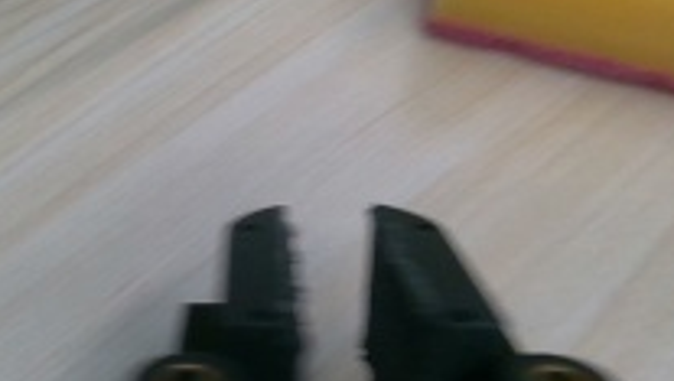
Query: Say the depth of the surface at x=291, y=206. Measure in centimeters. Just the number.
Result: 14.1
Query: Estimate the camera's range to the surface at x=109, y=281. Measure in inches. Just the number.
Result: 5.0
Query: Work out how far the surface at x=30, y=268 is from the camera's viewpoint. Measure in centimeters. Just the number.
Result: 12.6
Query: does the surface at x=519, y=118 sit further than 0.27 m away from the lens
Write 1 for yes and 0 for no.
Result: 0
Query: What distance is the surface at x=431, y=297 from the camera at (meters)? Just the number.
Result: 0.081
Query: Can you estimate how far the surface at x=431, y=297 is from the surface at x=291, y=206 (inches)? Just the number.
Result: 2.5
